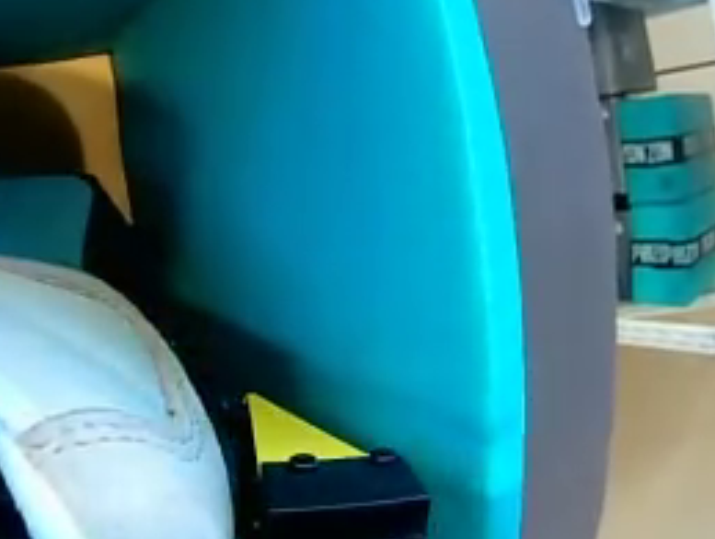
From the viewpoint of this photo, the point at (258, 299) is 4.7 in away.
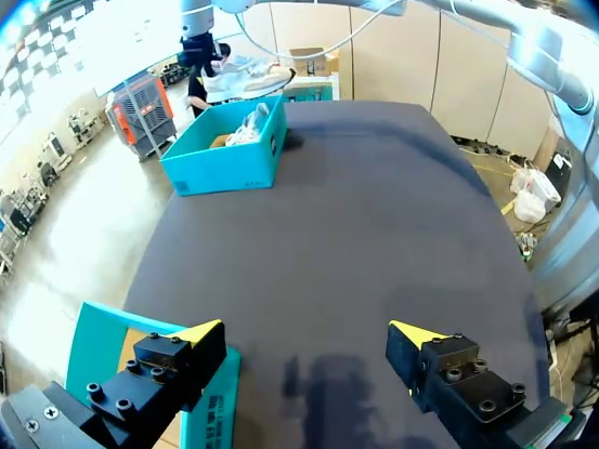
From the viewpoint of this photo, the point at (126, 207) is 82.3 in away.
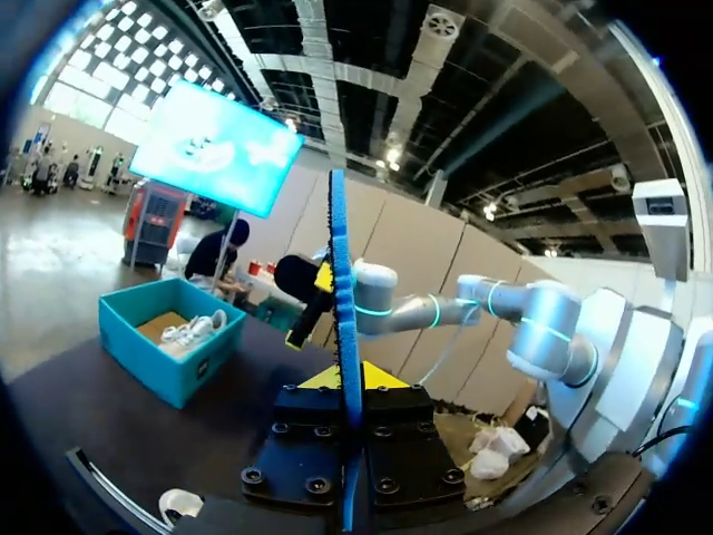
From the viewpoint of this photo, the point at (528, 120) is 119.4 in away.
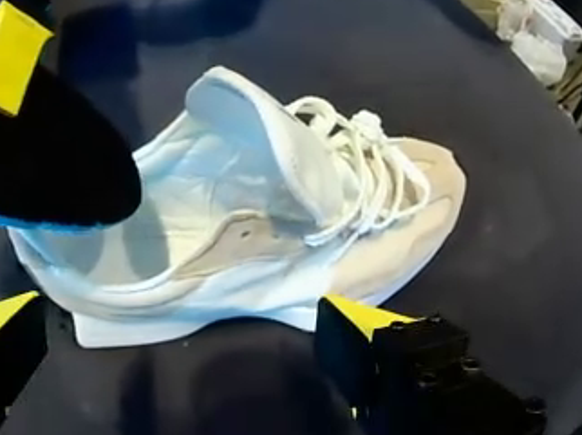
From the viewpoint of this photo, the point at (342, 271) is 8.3 in away.
